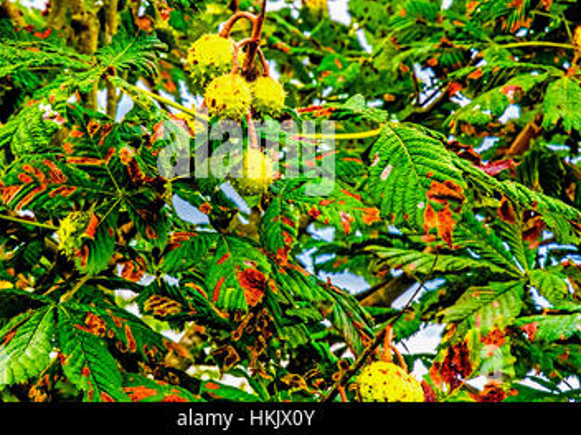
Measure the width of the brown twig at (373, 343) from the image. -> 0.6 cm
Before I go further, how long is the spiky green chestnut husk at (388, 384)? -> 5.2 cm
